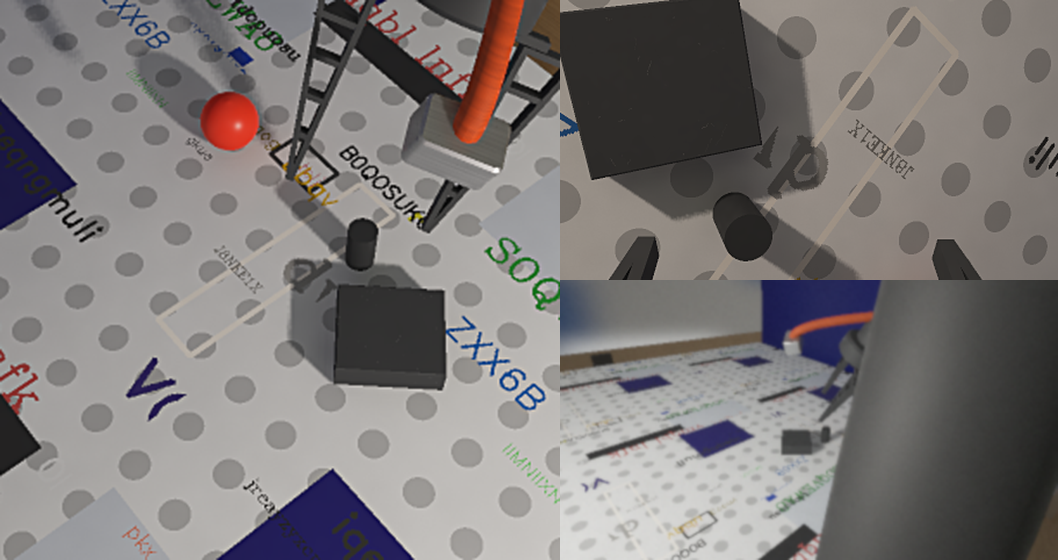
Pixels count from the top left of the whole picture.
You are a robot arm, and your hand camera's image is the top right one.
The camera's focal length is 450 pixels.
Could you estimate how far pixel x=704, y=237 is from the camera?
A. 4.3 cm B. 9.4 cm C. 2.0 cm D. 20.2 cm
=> D
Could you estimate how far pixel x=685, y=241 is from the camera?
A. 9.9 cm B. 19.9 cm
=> B
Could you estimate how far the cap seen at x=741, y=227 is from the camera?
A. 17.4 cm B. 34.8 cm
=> A
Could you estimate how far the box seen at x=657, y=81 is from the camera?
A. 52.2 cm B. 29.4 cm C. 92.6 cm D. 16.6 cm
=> D
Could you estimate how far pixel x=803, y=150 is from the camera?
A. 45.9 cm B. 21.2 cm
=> B
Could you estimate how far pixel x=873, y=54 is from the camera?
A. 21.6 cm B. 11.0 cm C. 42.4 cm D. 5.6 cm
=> A
